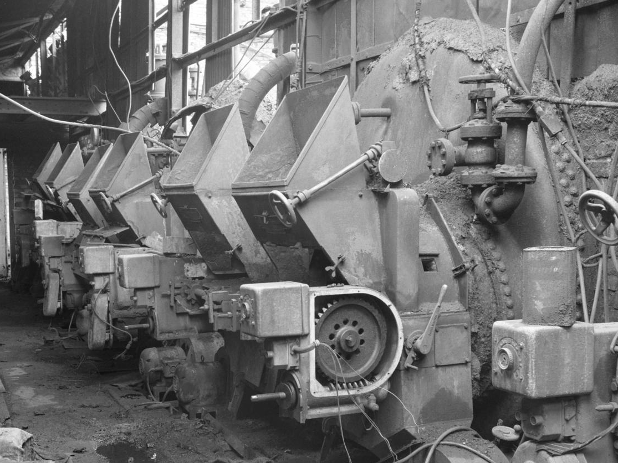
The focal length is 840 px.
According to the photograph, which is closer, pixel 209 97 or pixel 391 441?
pixel 391 441

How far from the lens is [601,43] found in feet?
17.2

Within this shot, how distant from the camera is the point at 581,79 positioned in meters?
5.39

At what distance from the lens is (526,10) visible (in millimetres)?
5877

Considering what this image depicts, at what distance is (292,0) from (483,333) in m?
5.44

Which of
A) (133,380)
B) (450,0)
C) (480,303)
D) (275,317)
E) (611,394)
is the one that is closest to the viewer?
(611,394)

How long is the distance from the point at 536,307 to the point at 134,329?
6025 mm

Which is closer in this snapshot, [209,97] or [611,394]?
[611,394]

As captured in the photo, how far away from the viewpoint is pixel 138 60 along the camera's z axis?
14553 mm

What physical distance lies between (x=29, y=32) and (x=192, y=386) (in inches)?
571

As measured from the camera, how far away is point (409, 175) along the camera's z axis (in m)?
6.13

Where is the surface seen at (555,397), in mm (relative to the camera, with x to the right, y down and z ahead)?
(896, 608, 3110)

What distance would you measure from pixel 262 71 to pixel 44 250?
185 inches

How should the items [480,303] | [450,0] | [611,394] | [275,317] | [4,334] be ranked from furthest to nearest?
[4,334]
[450,0]
[480,303]
[275,317]
[611,394]

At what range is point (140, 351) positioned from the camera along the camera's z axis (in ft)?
29.6

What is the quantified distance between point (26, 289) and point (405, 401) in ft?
39.2

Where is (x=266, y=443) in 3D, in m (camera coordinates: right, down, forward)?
(-0.32, 1.59, 6.20)

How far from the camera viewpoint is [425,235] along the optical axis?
5133 mm

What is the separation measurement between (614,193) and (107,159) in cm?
678

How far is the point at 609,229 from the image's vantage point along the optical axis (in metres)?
4.66

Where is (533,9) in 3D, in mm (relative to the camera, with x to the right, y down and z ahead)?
(1485, -1476, 5820)

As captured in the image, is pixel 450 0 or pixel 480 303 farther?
pixel 450 0

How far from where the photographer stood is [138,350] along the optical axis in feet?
31.6
